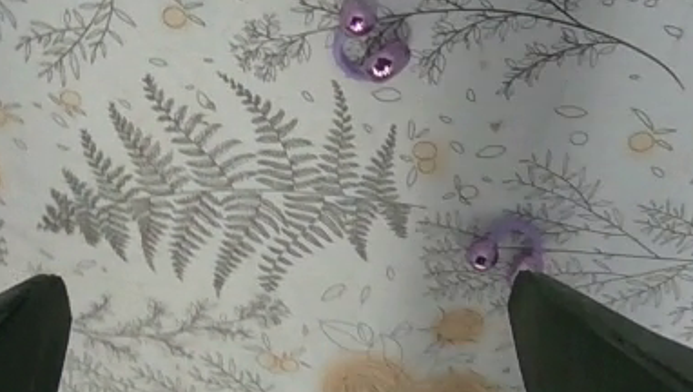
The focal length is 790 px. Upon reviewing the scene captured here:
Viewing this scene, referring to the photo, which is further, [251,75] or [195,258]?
[195,258]

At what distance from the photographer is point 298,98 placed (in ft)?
0.97

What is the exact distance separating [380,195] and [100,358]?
0.521 ft

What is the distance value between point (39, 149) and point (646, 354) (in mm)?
271

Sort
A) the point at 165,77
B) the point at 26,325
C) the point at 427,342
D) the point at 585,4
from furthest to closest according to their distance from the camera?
the point at 427,342, the point at 165,77, the point at 585,4, the point at 26,325

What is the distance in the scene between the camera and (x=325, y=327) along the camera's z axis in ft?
1.13

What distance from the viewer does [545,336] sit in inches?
5.22

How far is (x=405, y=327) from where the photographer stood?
13.48 inches

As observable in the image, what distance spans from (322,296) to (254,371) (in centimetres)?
5.4

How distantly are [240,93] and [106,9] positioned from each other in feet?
0.19

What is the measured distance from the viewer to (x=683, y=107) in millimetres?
288

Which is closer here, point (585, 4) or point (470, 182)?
point (585, 4)

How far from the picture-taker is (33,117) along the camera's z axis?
306 millimetres

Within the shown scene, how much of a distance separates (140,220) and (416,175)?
0.12m

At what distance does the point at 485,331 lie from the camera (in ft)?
1.12

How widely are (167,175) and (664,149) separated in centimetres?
19.0

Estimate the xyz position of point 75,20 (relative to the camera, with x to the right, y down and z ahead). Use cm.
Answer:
(-10.2, -6.5, 28.6)

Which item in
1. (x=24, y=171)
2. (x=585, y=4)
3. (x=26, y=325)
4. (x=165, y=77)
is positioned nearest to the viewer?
(x=26, y=325)

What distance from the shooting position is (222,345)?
0.35m

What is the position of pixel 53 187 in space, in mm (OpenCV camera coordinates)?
(-123, -3, 322)

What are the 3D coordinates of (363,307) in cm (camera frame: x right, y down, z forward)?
(0.7, 4.8, 33.9)

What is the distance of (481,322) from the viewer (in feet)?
1.11
